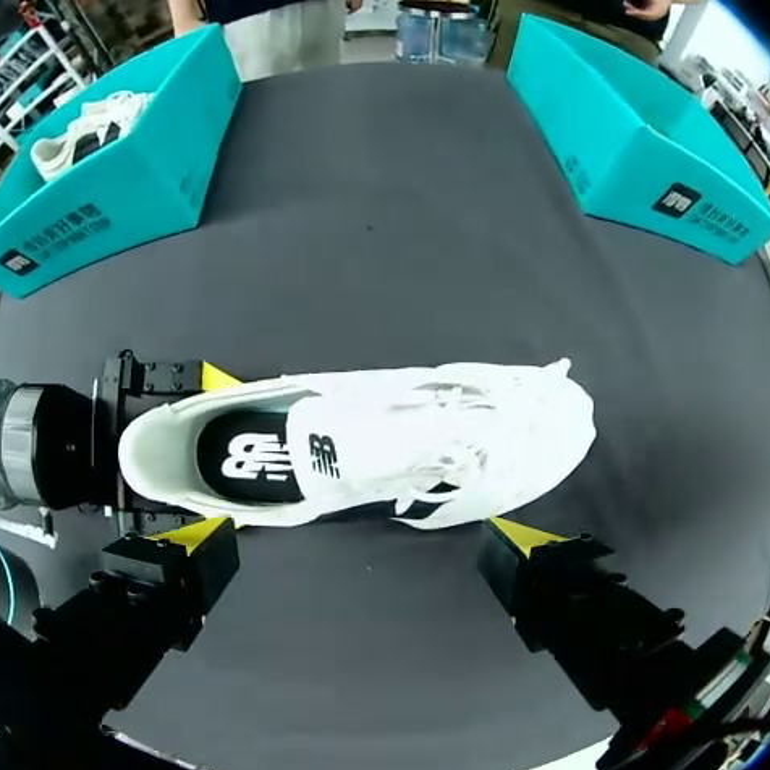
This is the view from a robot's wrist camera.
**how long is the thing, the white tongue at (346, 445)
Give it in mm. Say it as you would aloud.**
Sixty-four millimetres.

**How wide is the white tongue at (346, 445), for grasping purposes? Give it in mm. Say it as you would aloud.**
Forty millimetres.

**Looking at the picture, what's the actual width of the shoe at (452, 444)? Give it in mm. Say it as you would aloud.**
Sixty-four millimetres.

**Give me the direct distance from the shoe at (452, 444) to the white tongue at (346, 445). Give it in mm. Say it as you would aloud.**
Fifty-one millimetres.

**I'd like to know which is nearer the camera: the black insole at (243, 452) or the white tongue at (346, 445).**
The white tongue.

